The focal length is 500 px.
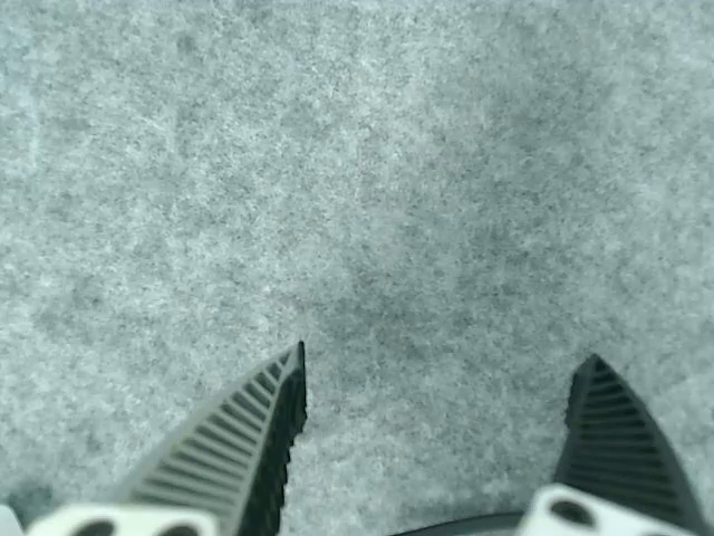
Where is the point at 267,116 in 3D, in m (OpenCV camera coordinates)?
(-0.027, -0.046, 0.152)

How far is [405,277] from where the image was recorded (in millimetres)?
160

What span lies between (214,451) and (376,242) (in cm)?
8.8

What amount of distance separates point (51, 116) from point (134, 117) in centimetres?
2.2

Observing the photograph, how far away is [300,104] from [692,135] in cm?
13.5

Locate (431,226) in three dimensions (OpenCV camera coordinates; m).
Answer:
(0.024, -0.014, 0.161)

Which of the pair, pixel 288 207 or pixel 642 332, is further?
pixel 642 332

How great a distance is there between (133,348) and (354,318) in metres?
0.066

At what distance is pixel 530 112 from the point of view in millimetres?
164

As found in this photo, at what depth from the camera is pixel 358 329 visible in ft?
0.521

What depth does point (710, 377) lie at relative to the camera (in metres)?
0.180

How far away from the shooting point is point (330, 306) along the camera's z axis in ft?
0.516

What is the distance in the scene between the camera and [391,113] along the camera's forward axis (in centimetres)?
15.7

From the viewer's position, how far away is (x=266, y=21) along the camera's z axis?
15.1 cm

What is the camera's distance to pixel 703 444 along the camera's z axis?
0.594 ft

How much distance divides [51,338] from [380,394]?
0.325 ft

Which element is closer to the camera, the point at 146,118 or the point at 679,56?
the point at 146,118

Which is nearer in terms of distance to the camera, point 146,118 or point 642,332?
point 146,118

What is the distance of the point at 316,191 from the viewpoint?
15.5cm

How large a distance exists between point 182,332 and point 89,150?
0.059 metres

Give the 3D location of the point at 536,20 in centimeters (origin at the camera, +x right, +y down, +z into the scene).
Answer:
(5.8, -8.0, 16.3)
